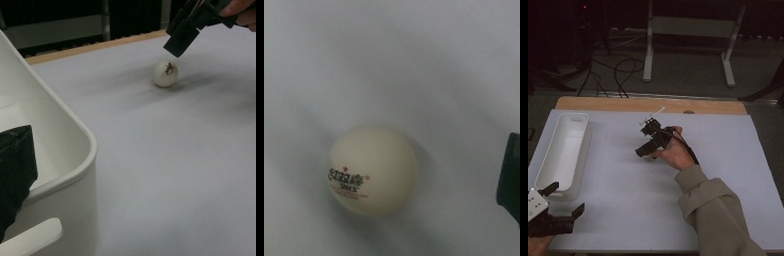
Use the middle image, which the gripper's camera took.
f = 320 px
In camera coordinates, the small white printed ping-pong ball at (372, 170) has a depth of 0.123m.
The direct distance between point (407, 137) and point (510, 198) works out to 0.080m.
Measured from the camera, point (302, 86) is 0.168m away.
In camera coordinates, point (398, 169) has a depth of 0.127m.
The depth at point (340, 61) is 0.175m.
The z-distance from the camera to point (510, 198) is 0.095m.
From where the picture was taken, point (407, 137) is about 0.170m away.
The vector from the small white printed ping-pong ball at (372, 170) to point (418, 115) has a length of 0.060m.
